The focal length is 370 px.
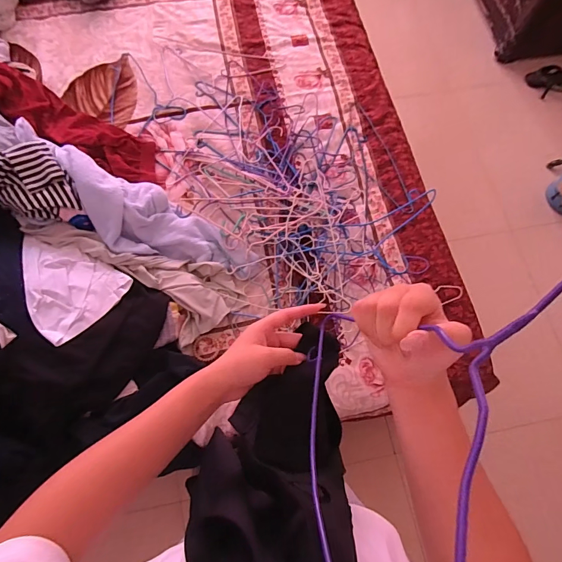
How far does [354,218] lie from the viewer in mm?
1092

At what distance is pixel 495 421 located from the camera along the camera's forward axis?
1473 mm

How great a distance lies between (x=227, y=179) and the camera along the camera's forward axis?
3.706 feet

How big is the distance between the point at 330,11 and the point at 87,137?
100.2 centimetres

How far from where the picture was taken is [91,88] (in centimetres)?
121.1

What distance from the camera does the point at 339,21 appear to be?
145.7 cm

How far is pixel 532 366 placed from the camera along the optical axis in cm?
154.7

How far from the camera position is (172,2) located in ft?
4.575

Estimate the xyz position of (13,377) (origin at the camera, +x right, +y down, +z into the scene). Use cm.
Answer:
(-57.1, 20.8, 73.9)

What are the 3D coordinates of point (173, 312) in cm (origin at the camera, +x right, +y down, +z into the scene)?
(-27.6, 8.3, 92.1)

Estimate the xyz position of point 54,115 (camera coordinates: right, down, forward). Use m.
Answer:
(-0.678, -0.486, 1.107)

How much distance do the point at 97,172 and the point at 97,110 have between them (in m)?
0.335

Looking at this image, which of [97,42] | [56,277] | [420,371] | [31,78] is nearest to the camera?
[420,371]

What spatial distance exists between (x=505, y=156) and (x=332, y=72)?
1.025m

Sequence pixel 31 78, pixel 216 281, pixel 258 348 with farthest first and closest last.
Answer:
pixel 31 78 > pixel 216 281 > pixel 258 348

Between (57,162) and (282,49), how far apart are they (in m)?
0.865

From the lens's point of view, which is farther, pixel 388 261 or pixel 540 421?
pixel 540 421

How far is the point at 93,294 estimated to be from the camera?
0.872 meters

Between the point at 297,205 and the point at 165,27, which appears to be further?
the point at 165,27

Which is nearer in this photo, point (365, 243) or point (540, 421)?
point (365, 243)

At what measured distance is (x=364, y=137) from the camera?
1.267 meters

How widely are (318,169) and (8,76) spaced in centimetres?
91.9

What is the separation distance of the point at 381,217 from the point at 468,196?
1057 mm
